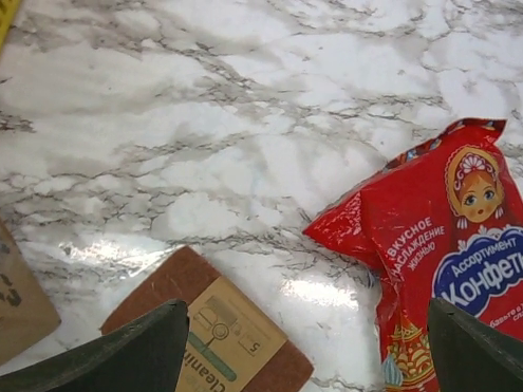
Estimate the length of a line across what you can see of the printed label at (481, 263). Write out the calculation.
True size ≈ 5.4 cm
Edge pixels: (467, 244), (502, 293)
Size in pixels = √((502 - 467)² + (293 - 244)²) = 60 px
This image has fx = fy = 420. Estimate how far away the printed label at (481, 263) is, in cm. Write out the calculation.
Depth = focal length · true size / size in pixels = 420 · 5.4 / 60 = 37.8 cm
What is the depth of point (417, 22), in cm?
45.7
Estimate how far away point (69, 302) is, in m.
0.37
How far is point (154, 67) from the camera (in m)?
0.41
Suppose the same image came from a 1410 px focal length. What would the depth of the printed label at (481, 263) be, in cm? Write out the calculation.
Depth = focal length · true size / size in pixels = 1410 · 5.4 / 60 = 126.9 cm
